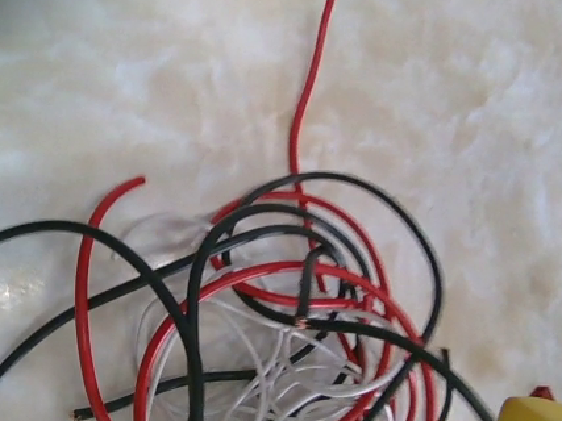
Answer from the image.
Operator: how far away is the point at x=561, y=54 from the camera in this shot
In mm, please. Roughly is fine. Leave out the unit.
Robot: 369
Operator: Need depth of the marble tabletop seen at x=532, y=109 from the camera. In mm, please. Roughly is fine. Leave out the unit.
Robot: 335
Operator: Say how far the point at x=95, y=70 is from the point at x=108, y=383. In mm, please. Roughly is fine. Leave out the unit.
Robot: 100
